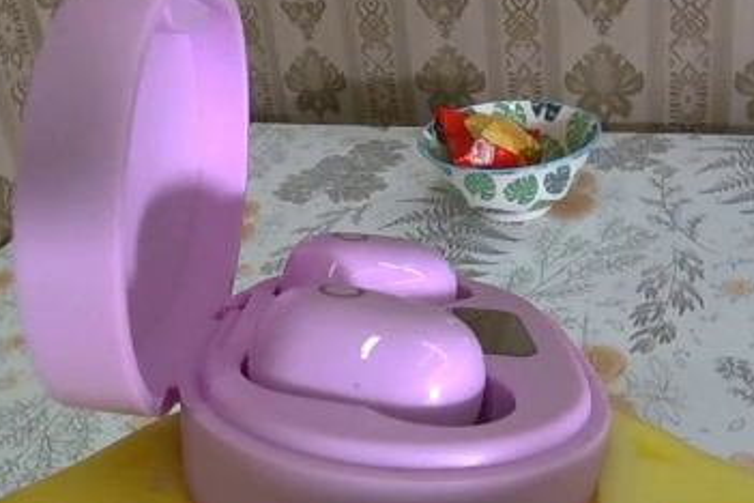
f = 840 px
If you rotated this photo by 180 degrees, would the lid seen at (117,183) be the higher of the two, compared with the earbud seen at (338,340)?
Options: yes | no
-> no
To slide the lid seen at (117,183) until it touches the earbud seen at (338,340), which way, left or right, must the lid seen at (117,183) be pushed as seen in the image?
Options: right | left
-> right
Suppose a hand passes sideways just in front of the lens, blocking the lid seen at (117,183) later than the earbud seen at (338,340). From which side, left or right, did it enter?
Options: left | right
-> right
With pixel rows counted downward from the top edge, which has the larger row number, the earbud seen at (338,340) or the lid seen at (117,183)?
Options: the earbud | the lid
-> the earbud
